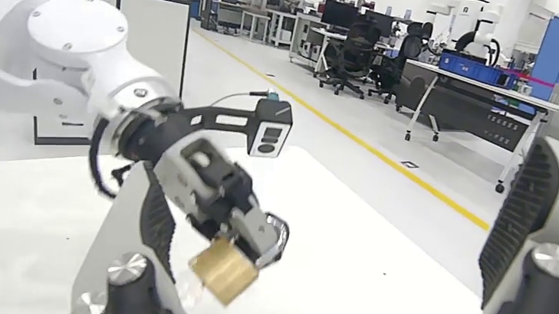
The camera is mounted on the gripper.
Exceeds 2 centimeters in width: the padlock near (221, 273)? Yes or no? Yes
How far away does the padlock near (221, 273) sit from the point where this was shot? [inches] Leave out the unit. 10.8
